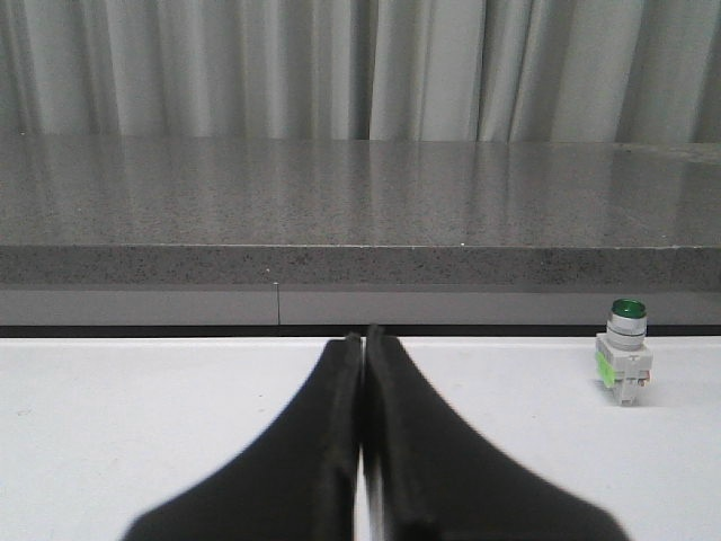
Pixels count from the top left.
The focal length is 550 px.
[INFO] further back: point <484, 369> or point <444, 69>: point <444, 69>
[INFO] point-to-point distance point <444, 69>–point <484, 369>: 73.1 cm
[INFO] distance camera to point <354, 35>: 105.0 cm
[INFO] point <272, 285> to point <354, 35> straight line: 68.4 cm
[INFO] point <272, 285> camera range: 52.8 cm
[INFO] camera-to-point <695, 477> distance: 36.7 cm
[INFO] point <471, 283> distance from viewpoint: 52.6 cm
